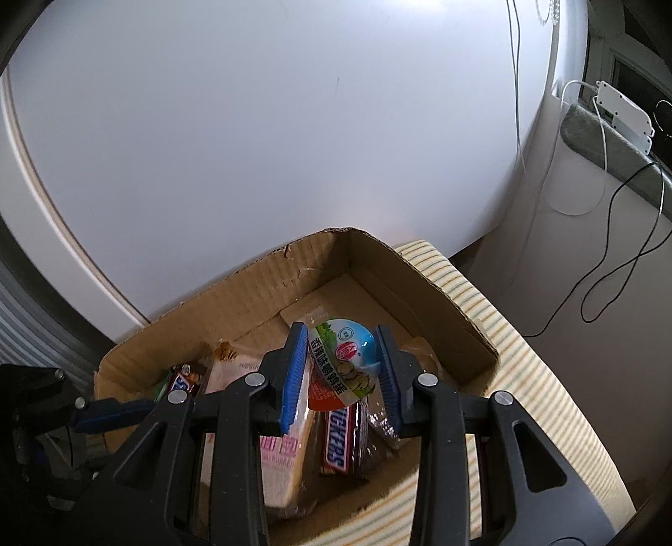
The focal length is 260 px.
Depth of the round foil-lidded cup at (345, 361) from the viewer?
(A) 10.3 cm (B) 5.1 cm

A

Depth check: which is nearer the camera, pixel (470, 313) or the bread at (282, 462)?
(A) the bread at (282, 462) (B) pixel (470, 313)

A

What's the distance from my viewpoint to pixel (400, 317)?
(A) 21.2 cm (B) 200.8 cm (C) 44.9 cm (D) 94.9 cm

A

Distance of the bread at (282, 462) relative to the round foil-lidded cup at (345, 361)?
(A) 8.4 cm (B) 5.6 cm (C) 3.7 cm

A

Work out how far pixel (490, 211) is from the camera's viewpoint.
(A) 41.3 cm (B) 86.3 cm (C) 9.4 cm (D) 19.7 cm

A

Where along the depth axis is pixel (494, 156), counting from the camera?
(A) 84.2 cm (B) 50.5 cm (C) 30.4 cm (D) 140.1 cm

C

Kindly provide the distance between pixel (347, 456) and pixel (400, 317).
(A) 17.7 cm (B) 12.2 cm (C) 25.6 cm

B

